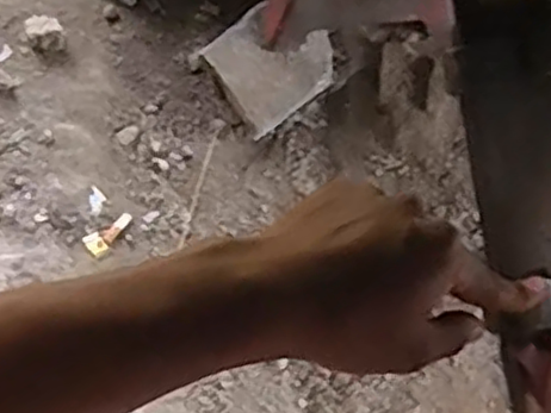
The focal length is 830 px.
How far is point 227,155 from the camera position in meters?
0.759

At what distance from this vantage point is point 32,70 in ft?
2.550

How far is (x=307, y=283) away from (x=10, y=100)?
1.680ft

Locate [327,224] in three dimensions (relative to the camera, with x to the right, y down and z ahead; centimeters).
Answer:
(2.4, 0.8, 37.7)

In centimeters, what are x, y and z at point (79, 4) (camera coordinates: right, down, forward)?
(-19.3, -20.0, 81.0)

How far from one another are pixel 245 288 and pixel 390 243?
0.232ft

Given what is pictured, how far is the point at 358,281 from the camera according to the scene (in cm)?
35.5

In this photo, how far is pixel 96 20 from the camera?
0.803 m

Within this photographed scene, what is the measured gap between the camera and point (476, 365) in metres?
0.691

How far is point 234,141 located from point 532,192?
364 mm

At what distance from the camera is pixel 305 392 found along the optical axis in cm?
68.7

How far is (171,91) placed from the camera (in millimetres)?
780

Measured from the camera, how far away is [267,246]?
1.190 feet

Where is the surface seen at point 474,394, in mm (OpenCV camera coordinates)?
(163, 154, 685)

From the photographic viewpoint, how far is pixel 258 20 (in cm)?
75.4
